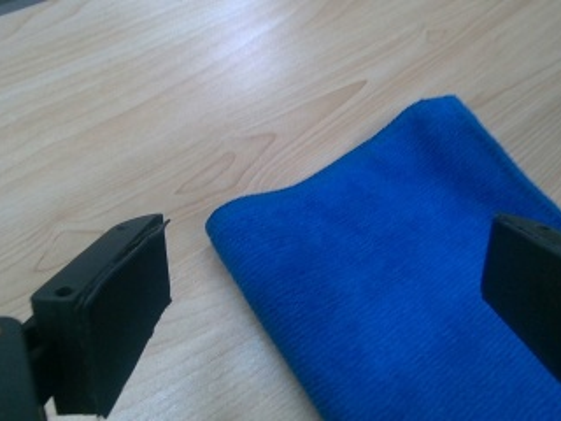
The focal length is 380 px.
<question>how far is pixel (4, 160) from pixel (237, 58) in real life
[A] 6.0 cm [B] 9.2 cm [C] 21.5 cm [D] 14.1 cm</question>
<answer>D</answer>
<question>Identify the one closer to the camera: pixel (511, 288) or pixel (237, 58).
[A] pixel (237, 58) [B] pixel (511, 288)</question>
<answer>B</answer>
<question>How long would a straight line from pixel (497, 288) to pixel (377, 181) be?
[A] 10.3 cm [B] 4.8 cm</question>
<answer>A</answer>
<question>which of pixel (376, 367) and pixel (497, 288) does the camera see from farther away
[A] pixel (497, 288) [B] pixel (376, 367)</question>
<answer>B</answer>
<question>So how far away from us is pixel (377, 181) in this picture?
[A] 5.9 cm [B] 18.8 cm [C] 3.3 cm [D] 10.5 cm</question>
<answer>B</answer>
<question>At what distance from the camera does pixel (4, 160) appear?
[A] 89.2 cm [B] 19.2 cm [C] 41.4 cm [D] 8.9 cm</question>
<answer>B</answer>
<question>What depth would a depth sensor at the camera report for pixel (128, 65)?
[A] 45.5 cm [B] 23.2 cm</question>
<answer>B</answer>
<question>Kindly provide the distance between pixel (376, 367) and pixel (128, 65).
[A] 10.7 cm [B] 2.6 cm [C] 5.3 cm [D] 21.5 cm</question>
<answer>D</answer>
